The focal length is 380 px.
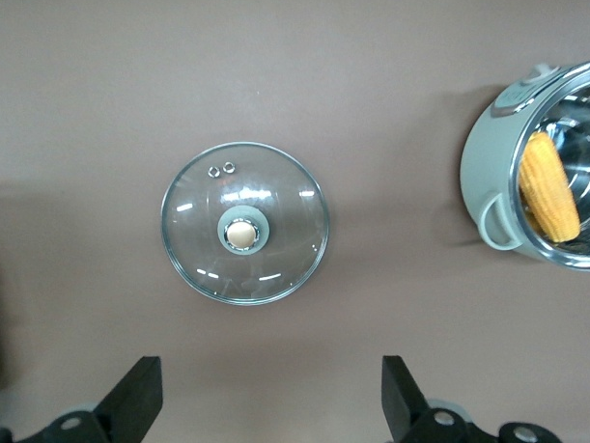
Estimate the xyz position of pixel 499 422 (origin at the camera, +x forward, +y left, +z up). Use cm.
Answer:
(63.8, -35.4, -34.8)

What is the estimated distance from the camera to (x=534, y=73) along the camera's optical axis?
45.2cm

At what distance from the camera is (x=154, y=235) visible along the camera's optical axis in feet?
1.77

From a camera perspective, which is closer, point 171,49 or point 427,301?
point 171,49

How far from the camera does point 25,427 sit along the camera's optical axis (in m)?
0.58

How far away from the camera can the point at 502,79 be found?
1.728 ft

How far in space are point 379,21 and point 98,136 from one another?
41.2 cm

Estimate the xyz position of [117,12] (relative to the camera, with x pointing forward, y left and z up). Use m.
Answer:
(0.480, 0.229, 0.270)

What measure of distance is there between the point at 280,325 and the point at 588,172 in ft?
1.62

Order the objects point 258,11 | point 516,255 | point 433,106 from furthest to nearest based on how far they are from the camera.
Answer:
point 516,255 > point 433,106 > point 258,11

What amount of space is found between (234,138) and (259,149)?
37 mm

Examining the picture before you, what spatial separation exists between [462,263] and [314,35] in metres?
0.40

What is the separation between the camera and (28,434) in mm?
587

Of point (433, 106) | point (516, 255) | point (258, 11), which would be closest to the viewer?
point (258, 11)

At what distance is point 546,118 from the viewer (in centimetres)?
49.7

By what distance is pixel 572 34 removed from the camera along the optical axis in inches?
20.50

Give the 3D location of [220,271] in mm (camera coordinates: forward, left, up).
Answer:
(556, 110, -75)

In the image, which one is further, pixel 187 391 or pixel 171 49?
pixel 187 391

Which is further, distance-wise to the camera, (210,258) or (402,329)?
(402,329)

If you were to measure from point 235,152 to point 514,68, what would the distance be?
41.2 centimetres

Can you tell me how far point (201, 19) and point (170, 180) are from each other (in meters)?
0.22

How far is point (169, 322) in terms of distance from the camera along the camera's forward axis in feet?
1.86

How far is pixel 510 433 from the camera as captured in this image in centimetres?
9.5
